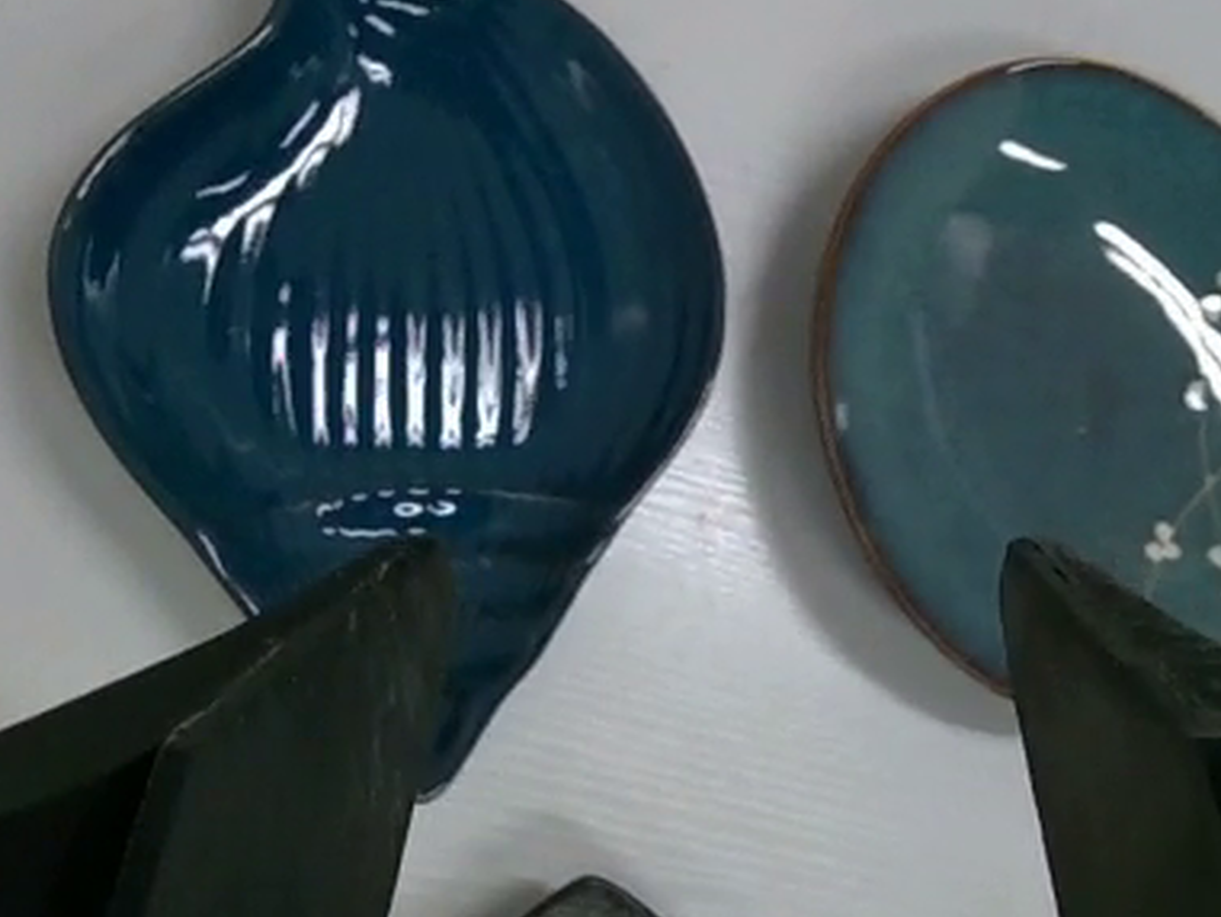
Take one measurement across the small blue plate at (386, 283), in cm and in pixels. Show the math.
True size ≈ 16.5 cm
Edges: (203, 552), (618, 55)
Size in the image = sqrt((618 - 203)^2 + (552 - 55)^2) = 647 px
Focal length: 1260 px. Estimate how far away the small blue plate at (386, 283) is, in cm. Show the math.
Depth = focal length * true size / size in the image = 1260 * 16.5 / 647 = 32.1 cm
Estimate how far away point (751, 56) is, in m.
0.39
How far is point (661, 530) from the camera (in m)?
0.35
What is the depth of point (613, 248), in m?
0.34
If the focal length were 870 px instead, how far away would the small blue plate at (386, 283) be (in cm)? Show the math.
Depth = focal length * true size / size in the image = 870 * 16.5 / 647 = 22.2 cm
